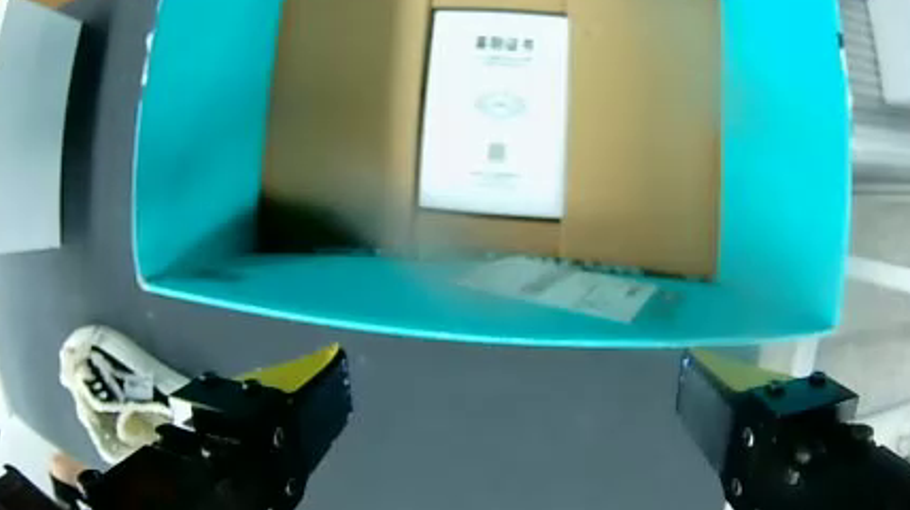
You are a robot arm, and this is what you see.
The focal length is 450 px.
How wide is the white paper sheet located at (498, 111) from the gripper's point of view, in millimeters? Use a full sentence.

The breadth of the white paper sheet located at (498, 111) is about 111 millimeters.

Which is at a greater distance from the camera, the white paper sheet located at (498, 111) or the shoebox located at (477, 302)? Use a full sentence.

Looking at the white paper sheet located at (498, 111) and the shoebox located at (477, 302), the one further back is the white paper sheet.

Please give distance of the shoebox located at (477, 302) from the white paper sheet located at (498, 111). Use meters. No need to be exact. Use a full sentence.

The shoebox located at (477, 302) and the white paper sheet located at (498, 111) are 0.17 meters apart.

